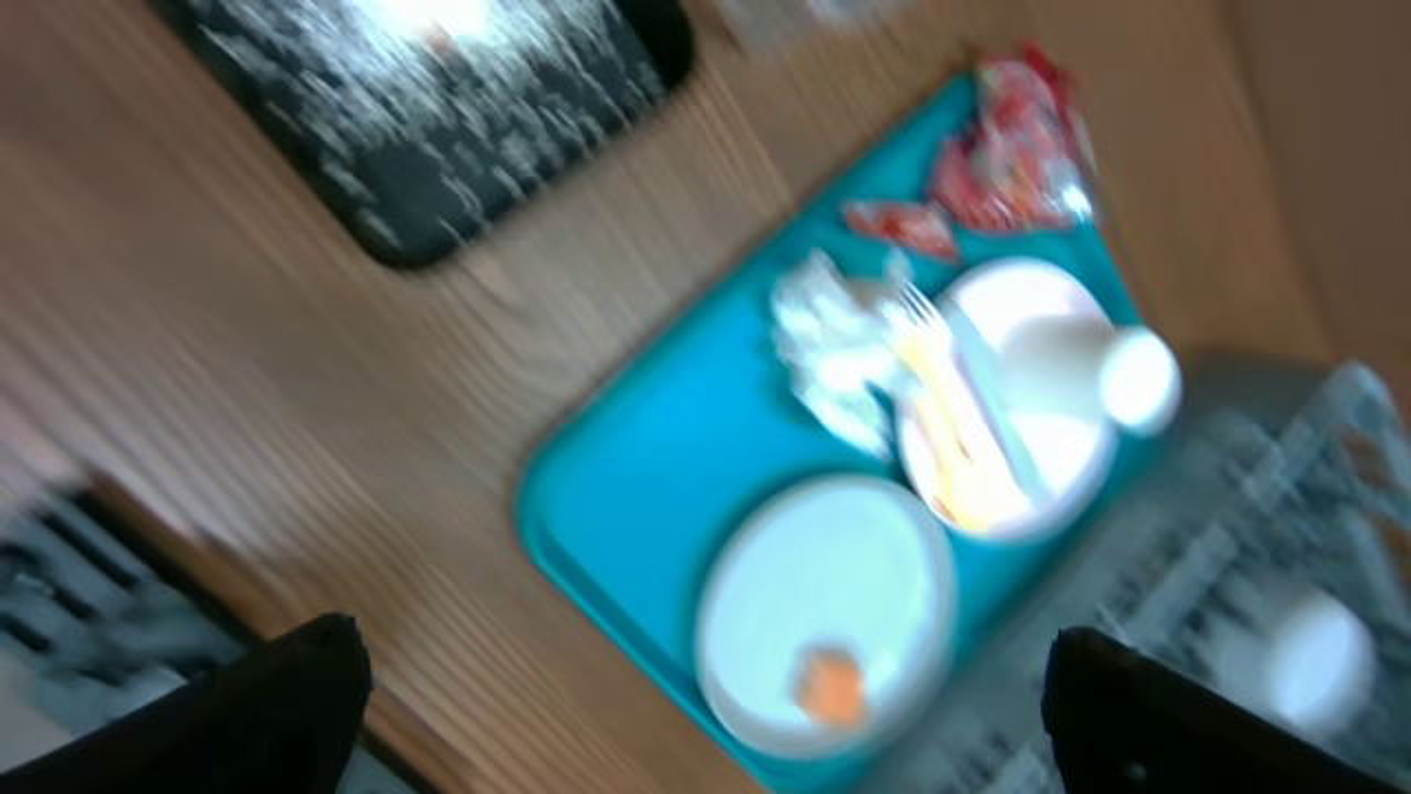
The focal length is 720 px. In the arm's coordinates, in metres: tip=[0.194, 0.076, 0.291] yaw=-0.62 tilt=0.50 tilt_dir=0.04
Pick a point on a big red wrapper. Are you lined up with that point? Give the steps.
Big red wrapper: at (1006, 179)
Where the gripper would land: (476, 378)
Offset right in the picture ~ 0.311 m
Offset up in the picture ~ 0.113 m
Picture right, in the arm's axes = (cos(yaw), sin(yaw)) = (cos(-0.62), sin(-0.62)) = (0.814, -0.581)
Picture up, in the arm's axes = (-sin(yaw), cos(yaw)) = (0.581, 0.814)
Move = offset right * picture right + offset up * picture up = 0.311 * (0.814, -0.581) + 0.113 * (0.581, 0.814) = (0.319, -0.089) m
New position = tip + move = (0.194, 0.076) + (0.319, -0.089) = (0.513, -0.013) m
Length of the move = sqrt(0.319**2 + (-0.089)**2) = 0.331 m
Lined up (within 0.02 m)? 0.331 >= 0.02, so no
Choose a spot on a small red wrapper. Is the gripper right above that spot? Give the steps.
Small red wrapper: at (909, 223)
Where the gripper would land: (476, 378)
Offset right in the picture ~ 0.245 m
Offset up in the picture ~ 0.084 m
Picture right, in the arm's axes = (cos(yaw), sin(yaw)) = (cos(-0.62), sin(-0.62)) = (0.814, -0.581)
Picture up, in the arm's axes = (-sin(yaw), cos(yaw)) = (0.581, 0.814)
Move = offset right * picture right + offset up * picture up = 0.245 * (0.814, -0.581) + 0.084 * (0.581, 0.814) = (0.248, -0.074) m
New position = tip + move = (0.194, 0.076) + (0.248, -0.074) = (0.442, 0.002) m
Length of the move = sqrt(0.248**2 + (-0.074)**2) = 0.259 m
Lined up (within 0.02 m)? 0.259 >= 0.02, so no
